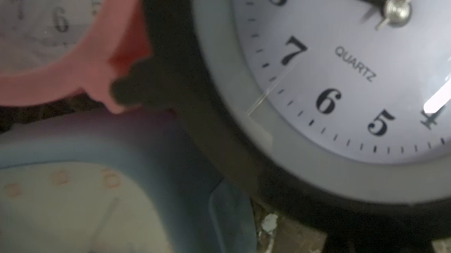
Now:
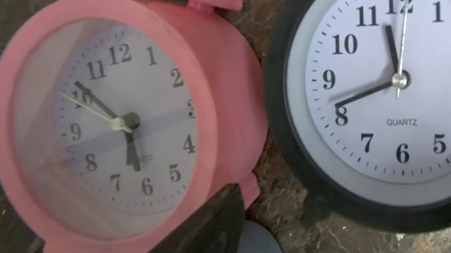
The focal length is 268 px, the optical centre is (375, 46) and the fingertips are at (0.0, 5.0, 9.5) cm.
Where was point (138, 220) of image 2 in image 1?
[46, 60]
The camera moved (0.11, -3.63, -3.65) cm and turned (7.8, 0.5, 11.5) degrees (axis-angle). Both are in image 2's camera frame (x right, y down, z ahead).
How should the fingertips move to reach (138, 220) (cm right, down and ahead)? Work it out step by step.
Match in image 1: (46, 60)
Lens distortion: small
Without the rotation = (46, 60) rotated by (-7.8, -0.5, -11.5) degrees = (42, 166)
Shift in x = 42 - 138 = -96 px
Pixels from centre = 42 - 375 = -333 px
Depth = (focal length * move right - pixels from centre * move ahead) / shift = (268 * 0.11 - (-333) * (-3.65)) / (-96) = (29.48 - 1215.45) / (-96) = -1185.97 / (-96) = 12.4 cm
Right of the camera: about -11.0 cm
Down from the camera: about 7.6 cm
Offset = (right, down, depth) - fingertips = (-11.0, 7.6, 12.4) - (0.0, 5.0, 9.5) = (-11.0, 2.6, 2.9) cm
Between the fingers? no
